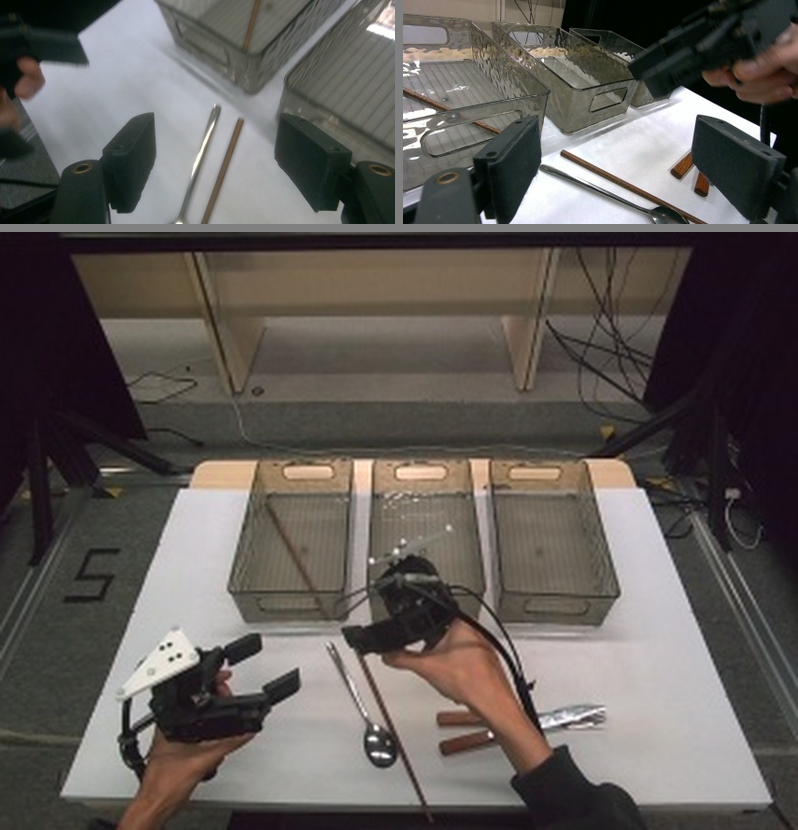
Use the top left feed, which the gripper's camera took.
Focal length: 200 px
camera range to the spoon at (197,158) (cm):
22.8
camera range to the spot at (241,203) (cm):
20.1
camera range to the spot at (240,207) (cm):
19.9
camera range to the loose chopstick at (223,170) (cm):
21.6
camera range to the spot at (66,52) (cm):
15.2
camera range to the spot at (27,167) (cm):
108.2
